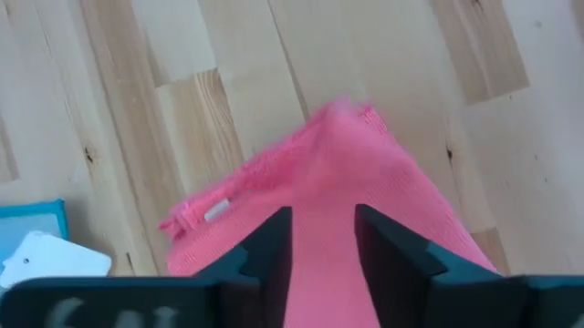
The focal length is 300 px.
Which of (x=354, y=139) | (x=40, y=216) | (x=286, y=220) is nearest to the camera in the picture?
(x=286, y=220)

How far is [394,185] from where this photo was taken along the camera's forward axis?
0.16 meters

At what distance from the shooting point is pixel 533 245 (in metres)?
0.17

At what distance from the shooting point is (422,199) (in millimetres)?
163

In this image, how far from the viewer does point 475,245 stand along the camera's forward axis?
170mm

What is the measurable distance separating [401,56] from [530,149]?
93 mm

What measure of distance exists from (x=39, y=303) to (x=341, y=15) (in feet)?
0.64

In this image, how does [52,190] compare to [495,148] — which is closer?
[495,148]

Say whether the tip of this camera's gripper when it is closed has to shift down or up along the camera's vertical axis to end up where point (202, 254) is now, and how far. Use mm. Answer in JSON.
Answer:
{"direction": "down", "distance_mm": 33}

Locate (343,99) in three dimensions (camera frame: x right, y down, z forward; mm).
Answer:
(30, -42, 182)

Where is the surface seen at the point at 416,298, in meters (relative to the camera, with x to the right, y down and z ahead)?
(0.026, 0.028, 0.062)

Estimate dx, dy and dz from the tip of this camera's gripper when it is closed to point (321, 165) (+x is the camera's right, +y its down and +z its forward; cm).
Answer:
(0.5, -2.0, 5.8)

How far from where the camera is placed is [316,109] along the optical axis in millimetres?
183

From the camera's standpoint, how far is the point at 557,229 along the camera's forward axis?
0.556 ft

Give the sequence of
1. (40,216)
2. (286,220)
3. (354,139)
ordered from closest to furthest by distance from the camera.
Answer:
(286,220) → (354,139) → (40,216)

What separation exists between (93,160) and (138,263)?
7.5 cm

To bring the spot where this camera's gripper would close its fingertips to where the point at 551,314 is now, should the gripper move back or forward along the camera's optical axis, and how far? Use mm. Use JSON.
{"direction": "back", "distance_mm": 74}

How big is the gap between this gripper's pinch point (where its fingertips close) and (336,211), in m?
0.06

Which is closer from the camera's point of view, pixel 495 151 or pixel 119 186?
pixel 495 151

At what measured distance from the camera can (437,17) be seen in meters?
0.18

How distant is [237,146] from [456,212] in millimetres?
139

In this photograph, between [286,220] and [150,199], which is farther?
[150,199]

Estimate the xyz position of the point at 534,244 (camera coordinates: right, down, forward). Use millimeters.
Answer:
(140, 45, 171)

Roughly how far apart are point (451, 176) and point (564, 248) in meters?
0.07

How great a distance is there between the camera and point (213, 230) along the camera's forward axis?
0.17 meters

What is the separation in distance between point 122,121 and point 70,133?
0.04 meters

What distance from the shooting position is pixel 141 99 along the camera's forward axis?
0.19 metres
